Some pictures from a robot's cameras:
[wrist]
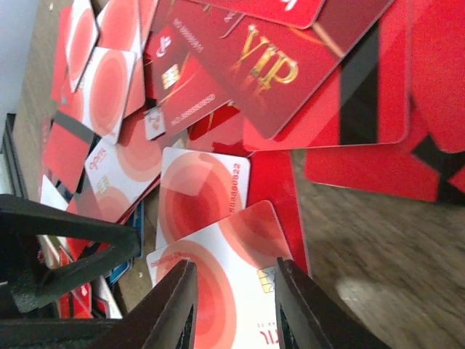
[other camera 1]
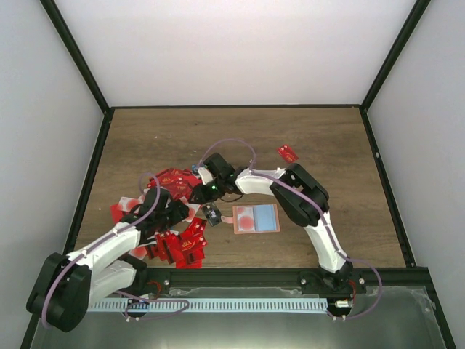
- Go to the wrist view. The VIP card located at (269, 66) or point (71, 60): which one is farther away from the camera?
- point (71, 60)
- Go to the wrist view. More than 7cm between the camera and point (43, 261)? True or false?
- true
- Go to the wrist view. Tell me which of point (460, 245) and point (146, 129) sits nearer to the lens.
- point (460, 245)
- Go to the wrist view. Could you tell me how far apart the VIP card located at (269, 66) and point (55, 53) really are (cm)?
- approx. 27.5cm
